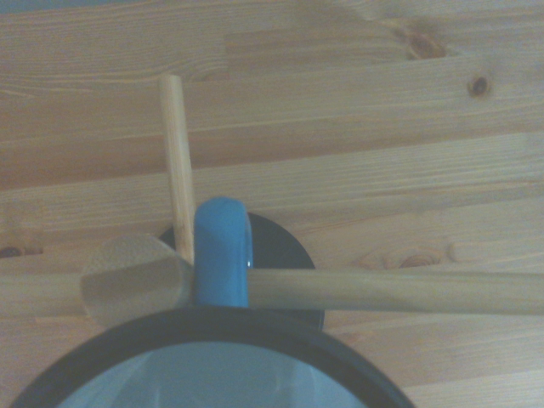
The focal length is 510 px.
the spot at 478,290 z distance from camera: 0.114 m
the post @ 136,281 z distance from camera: 0.101 m
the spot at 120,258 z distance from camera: 0.102 m
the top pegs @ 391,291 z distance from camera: 0.117 m
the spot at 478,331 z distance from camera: 0.416 m
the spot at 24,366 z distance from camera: 0.401 m
